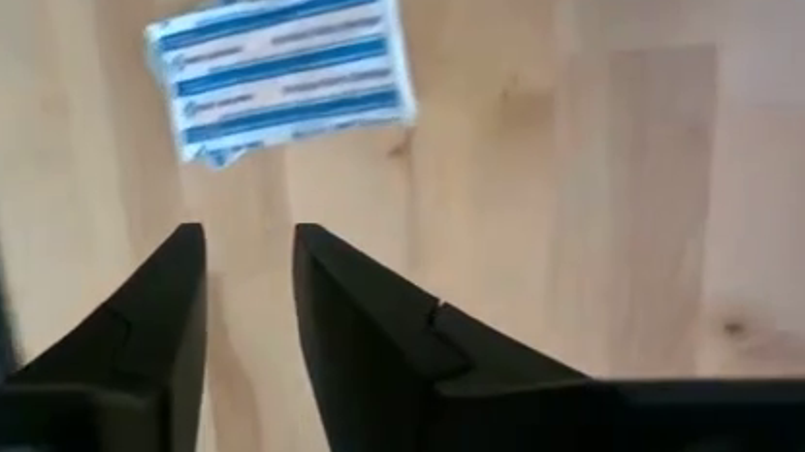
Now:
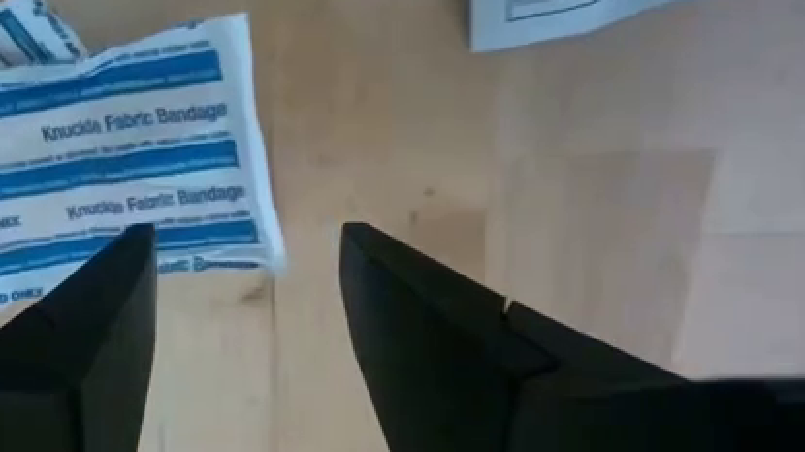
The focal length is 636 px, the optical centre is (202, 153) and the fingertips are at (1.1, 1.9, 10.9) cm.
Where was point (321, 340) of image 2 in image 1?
[441, 187]
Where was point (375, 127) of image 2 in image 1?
[475, 35]
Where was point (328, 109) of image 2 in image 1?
[444, 27]
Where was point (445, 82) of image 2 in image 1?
[518, 6]
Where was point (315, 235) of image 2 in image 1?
[437, 111]
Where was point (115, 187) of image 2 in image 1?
[312, 72]
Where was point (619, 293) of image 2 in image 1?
[659, 153]
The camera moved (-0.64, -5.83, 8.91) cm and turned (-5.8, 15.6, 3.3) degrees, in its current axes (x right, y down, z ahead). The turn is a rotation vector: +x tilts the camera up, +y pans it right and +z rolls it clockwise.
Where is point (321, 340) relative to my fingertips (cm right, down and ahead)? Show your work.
Same point in image 1: (441, 187)
Lens distortion: small
Corrected for the turn = (441, 187) rotated by (5.8, -15.6, -3.3) degrees = (257, 114)
Disparity in y = 114 - 340 = -226 px
Pixels from centre = 114 - 153 = -39 px
Depth = (focal length · move down - pixels from centre · move ahead) / disparity = (636 · (-5.83) - (-39) · 8.91) / (-226) = (-3707.88 - (-347.49)) / (-226) = -3360.39 / (-226) = 14.9 cm
Right of the camera = (x - centre x) · depth / focal length = (321 - 202) · 14.9 / 636 = 2.8 cm
Down from the camera = (y - centre y) · depth / focal length = (340 - 153) · 14.9 / 636 = 4.4 cm
Offset = (right, down, depth) - fingertips = (2.8, 4.4, 14.9) - (1.1, 1.9, 10.9) = (1.7, 2.5, 4.0) cm
Is that point where the fingertips would close? no
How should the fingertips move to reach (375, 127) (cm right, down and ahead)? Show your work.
Same point in image 1: (475, 35)
Lens distortion: small
Corrected for the turn = (475, 35) rotated by (5.8, -15.6, -3.3) degrees = (283, -32)
Disparity in y = -32 - 127 = -159 px
Pixels from centre = -32 - 153 = -185 px
Depth = (focal length · move down - pixels from centre · move ahead) / disparity = (636 · (-5.83) - (-185) · 8.91) / (-159) = (-3707.88 - (-1648.35)) / (-159) = -2059.53 / (-159) = 13.0 cm
Right of the camera = (x - centre x) · depth / focal length = (375 - 202) · 13.0 / 636 = 3.5 cm
Down from the camera = (y - centre y) · depth / focal length = (127 - 153) · 13.0 / 636 = -0.5 cm
Offset = (right, down, depth) - fingertips = (3.5, -0.5, 13.0) - (1.1, 1.9, 10.9) = (2.4, -2.4, 2.1) cm
Is that point where the fingertips would close? no
